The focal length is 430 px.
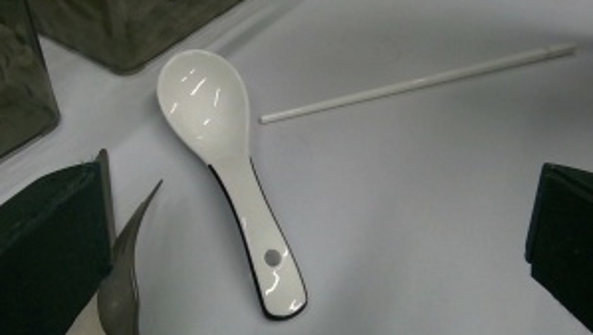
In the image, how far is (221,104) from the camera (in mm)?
218

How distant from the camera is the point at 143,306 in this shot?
0.153 m

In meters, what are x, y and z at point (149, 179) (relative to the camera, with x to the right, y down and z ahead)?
(-0.065, 0.005, 0.189)

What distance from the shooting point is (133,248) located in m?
0.165

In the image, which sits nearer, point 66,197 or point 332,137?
point 66,197

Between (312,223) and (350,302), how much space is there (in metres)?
0.037

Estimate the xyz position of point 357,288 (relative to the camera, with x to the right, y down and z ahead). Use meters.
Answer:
(0.024, 0.047, 0.171)

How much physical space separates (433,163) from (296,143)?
0.071 meters

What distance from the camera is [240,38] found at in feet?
0.887

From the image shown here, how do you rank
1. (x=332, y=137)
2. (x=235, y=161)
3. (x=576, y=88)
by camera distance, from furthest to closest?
(x=576, y=88)
(x=332, y=137)
(x=235, y=161)

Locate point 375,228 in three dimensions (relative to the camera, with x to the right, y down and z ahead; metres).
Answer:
(0.034, 0.027, 0.190)

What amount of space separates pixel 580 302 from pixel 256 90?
7.49 inches

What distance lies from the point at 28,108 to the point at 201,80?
0.080m

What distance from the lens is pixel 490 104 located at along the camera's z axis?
0.262m

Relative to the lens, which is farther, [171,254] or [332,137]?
[332,137]

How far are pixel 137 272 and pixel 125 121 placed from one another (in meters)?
0.082

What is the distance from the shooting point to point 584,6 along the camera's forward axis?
0.369m

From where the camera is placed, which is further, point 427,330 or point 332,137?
point 332,137

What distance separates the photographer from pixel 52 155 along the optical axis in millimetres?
189

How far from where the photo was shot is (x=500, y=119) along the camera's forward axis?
0.833 feet

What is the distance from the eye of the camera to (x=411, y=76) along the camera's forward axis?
270 millimetres

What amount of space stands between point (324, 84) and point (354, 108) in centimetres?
2.4

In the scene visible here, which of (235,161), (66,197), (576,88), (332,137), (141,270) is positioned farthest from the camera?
(576,88)
